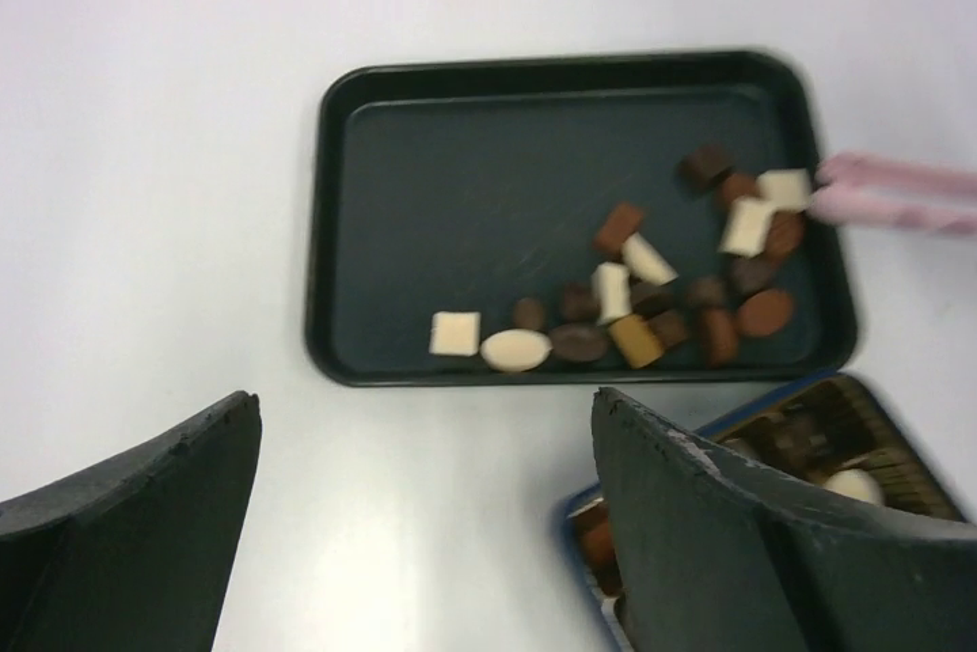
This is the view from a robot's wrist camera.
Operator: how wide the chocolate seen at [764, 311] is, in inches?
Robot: 1.3
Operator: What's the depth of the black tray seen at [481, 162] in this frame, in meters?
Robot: 0.427
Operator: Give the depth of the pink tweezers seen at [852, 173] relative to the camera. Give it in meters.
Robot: 0.297
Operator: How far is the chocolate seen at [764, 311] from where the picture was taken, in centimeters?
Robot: 35.9
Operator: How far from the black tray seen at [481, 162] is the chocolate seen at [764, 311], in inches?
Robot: 8.4
